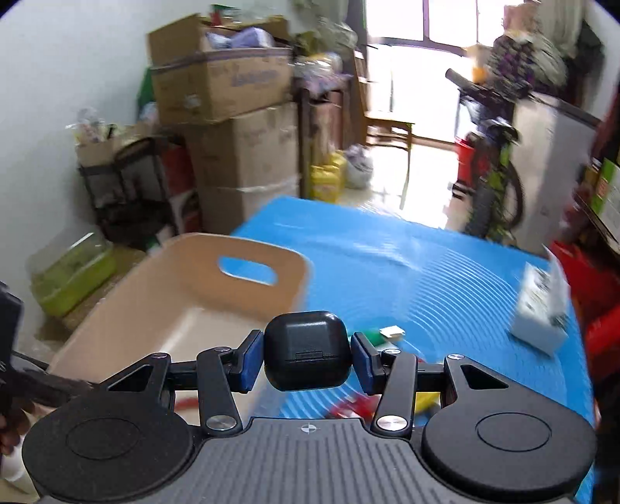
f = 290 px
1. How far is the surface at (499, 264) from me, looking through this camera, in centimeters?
45.9 centimeters
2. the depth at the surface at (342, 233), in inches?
21.6 inches
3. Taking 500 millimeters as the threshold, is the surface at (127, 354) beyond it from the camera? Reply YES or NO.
NO
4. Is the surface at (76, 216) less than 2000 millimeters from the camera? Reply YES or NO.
YES
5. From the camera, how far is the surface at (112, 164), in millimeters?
712 millimeters
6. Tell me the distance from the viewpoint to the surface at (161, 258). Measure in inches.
12.9 inches
